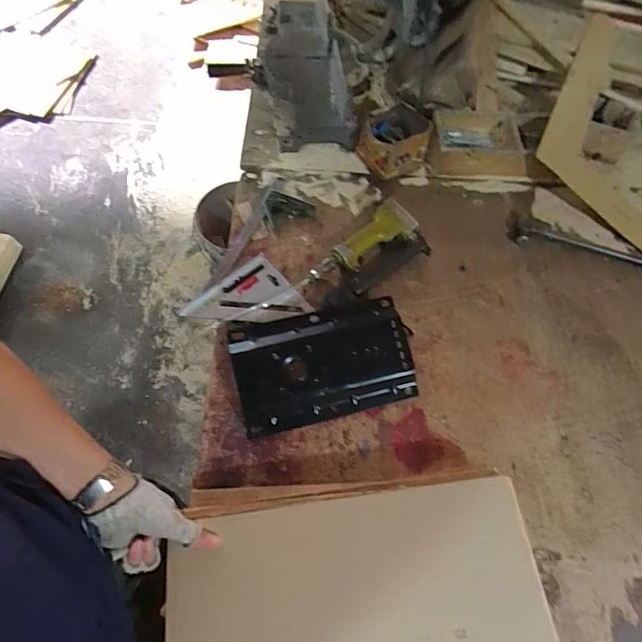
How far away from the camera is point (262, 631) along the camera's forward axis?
1.533ft

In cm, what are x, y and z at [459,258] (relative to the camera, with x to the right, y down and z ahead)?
(25.6, -11.6, 76.4)

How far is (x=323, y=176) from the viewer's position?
82.7 centimetres

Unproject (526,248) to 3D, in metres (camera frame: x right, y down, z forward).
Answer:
(0.376, -0.133, 0.754)

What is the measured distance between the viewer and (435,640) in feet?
1.529

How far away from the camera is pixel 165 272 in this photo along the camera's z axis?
1.563m

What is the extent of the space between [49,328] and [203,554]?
129.3 cm

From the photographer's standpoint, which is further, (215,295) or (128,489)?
(215,295)

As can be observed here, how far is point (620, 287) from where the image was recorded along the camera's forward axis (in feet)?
2.426

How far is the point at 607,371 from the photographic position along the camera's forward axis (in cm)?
68.0

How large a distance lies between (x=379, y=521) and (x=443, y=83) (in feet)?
2.642

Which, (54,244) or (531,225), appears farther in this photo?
(54,244)

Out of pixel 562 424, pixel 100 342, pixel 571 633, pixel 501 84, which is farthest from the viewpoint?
pixel 100 342

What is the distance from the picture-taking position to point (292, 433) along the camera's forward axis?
0.625 m

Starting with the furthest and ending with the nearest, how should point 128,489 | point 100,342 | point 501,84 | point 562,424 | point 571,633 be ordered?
1. point 100,342
2. point 501,84
3. point 562,424
4. point 571,633
5. point 128,489

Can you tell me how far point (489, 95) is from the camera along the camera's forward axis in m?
0.823

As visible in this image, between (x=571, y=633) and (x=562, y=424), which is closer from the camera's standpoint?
(x=571, y=633)

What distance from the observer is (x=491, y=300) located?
72.7 cm

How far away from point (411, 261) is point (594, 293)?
0.329m

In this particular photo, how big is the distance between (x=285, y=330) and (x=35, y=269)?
1.369 meters

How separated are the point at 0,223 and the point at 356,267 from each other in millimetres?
1612

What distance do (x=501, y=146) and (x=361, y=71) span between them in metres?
0.328

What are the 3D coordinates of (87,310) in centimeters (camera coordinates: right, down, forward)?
(-84.6, -3.8, 149.7)
